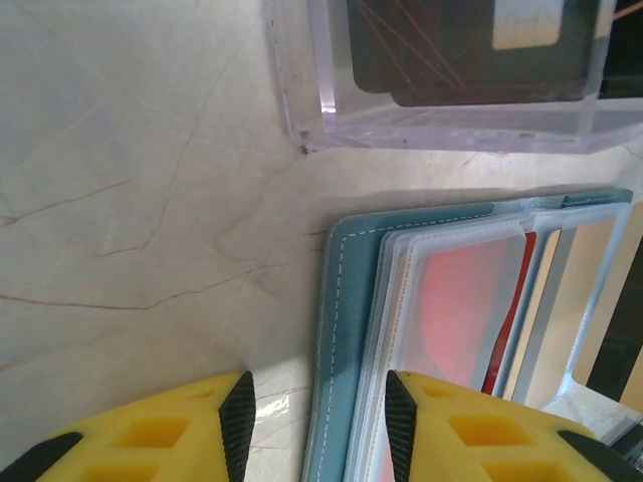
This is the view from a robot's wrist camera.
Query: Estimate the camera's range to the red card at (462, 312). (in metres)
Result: 0.112 m
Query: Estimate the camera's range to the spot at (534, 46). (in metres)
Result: 0.055 m
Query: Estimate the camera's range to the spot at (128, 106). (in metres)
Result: 0.061 m
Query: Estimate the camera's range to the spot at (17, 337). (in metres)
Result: 0.063 m
